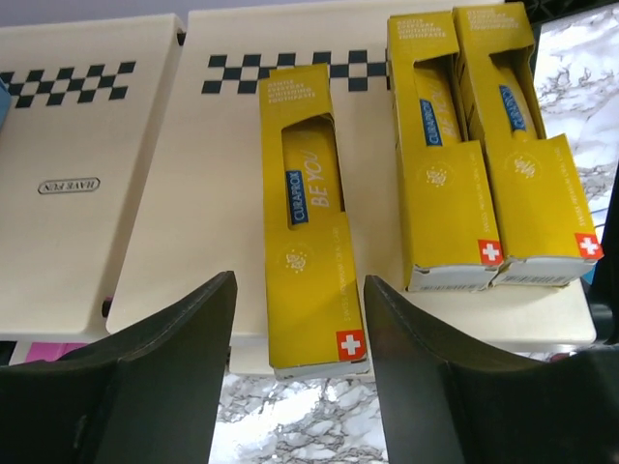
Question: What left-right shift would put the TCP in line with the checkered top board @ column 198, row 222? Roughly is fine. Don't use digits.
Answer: left: six centimetres

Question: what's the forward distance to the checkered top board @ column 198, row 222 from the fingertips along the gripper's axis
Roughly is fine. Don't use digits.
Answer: six centimetres

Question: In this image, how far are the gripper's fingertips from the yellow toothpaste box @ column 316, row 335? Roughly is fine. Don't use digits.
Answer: two centimetres

